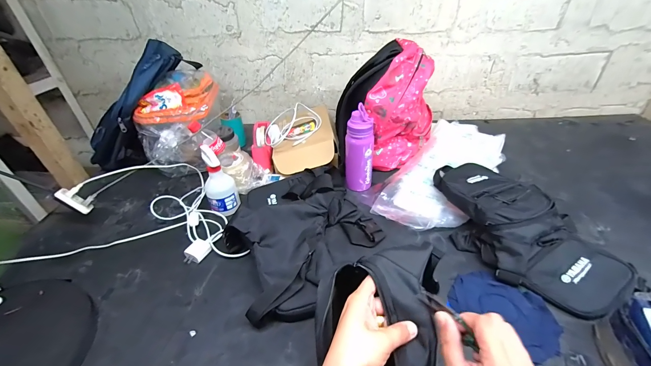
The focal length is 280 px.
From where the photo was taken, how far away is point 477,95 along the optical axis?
1159 mm

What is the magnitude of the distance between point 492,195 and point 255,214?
0.547 m

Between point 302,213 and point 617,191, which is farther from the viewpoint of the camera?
point 617,191

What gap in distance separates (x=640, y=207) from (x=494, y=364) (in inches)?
32.54

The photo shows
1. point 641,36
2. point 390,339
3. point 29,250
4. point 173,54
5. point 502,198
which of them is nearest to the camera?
point 390,339

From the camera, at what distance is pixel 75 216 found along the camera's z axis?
73.9 cm

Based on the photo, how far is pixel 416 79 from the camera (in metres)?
0.722

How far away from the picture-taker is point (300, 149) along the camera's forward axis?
86.4 centimetres

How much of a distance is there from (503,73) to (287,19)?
869mm

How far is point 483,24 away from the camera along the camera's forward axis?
1.001 metres

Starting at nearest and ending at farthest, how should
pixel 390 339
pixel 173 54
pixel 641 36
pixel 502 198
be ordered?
pixel 390 339, pixel 502 198, pixel 173 54, pixel 641 36

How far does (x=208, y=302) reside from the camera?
566 mm

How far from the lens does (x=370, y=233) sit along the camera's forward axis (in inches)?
26.76

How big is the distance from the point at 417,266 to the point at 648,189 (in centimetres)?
89.9

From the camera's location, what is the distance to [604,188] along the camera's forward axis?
77.8 cm

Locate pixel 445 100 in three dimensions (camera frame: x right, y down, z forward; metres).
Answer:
(0.512, -0.352, 1.179)

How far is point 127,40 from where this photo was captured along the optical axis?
109.9 centimetres

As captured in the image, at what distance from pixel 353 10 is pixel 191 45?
25.54 inches

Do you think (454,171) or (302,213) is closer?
(302,213)

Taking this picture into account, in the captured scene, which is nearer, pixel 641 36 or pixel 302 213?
pixel 302 213

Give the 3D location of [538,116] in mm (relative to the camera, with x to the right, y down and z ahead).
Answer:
(921, -286, 1196)

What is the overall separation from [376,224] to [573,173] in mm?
652

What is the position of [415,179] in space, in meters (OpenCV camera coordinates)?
(0.260, -0.010, 0.802)
